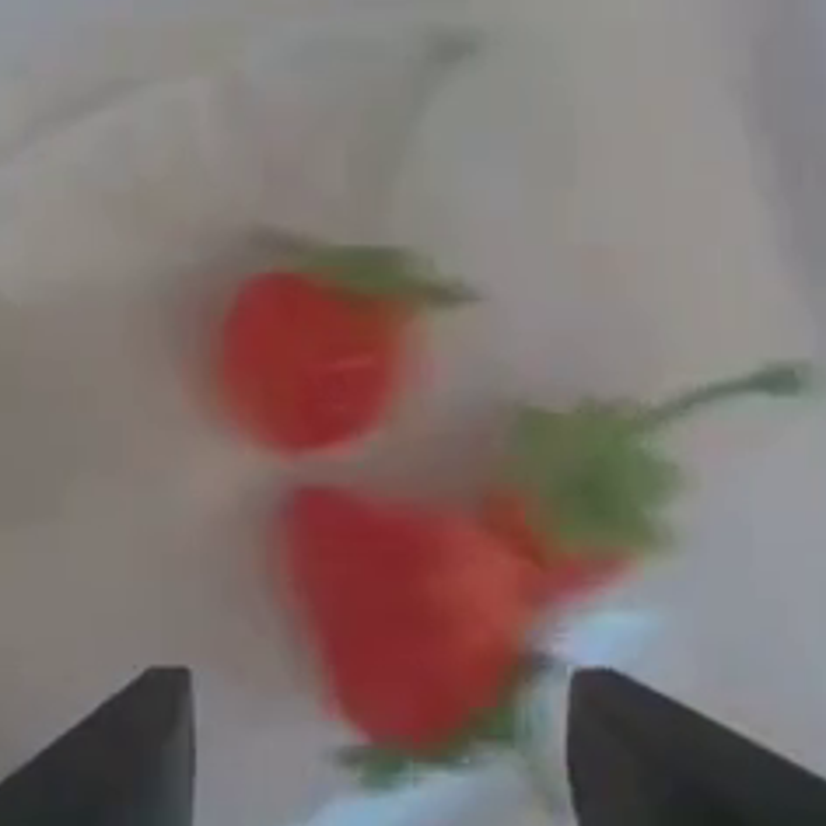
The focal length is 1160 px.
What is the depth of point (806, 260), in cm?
18.1
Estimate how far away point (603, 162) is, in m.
0.16
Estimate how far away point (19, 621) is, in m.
0.15
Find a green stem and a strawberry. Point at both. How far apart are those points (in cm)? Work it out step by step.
Green stem: at (778, 379), depth ~ 18.7 cm
Strawberry: at (313, 344), depth ~ 14.4 cm
Difference across the image ~ 7.6 cm
Depth difference = 18.7 - 14.4 = 4.3 cm
Total distance = sqrt(difference across the image**2 + depth difference**2) = sqrt(7.6**2 + 4.3**2) = 8.7 cm
